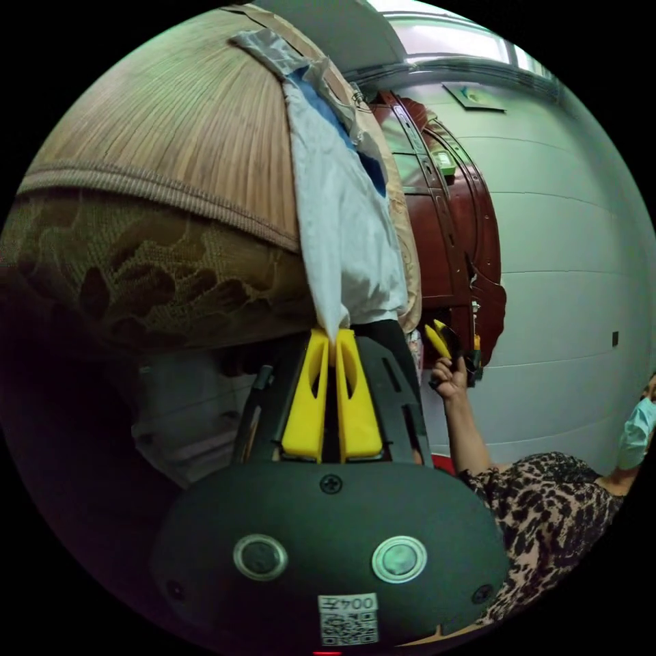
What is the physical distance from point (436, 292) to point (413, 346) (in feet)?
1.710

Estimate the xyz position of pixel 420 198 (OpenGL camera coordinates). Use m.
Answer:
(0.790, 1.212, -1.369)

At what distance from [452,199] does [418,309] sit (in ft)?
4.677

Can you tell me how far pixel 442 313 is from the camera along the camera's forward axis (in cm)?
144.7

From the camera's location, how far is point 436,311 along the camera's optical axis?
4.747 feet

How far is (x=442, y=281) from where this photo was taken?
136.1cm

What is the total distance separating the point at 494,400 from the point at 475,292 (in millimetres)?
1158

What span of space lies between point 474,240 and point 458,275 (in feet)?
1.938

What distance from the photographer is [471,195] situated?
1.415 metres

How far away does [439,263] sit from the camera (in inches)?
53.64

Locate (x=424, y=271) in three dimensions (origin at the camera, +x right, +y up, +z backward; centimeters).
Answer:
(72.7, 48.8, -137.4)

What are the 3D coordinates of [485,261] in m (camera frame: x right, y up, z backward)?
(1.490, 0.702, -1.441)

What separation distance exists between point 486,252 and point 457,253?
1.564ft

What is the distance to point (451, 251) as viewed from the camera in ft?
4.434

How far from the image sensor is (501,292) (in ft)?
4.599

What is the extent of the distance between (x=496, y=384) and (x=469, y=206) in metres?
1.881

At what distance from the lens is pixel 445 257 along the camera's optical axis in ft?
4.453

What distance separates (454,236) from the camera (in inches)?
53.03
